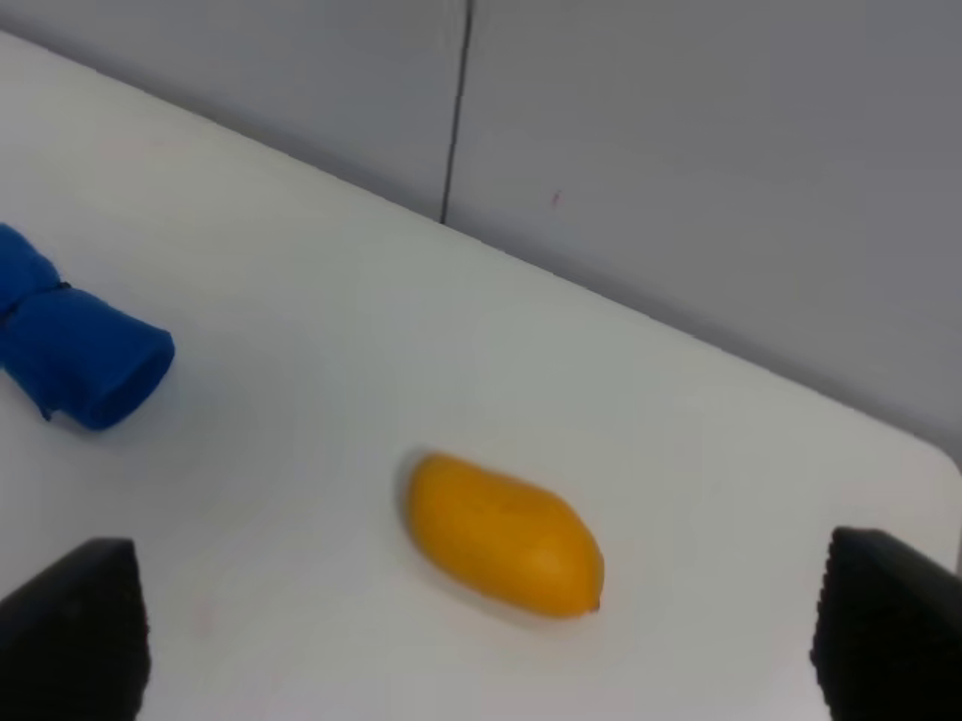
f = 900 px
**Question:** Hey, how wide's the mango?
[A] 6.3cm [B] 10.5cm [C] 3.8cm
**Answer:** [A] 6.3cm

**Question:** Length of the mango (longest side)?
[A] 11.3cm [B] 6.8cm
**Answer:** [A] 11.3cm

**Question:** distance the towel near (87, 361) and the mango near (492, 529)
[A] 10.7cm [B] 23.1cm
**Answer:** [B] 23.1cm

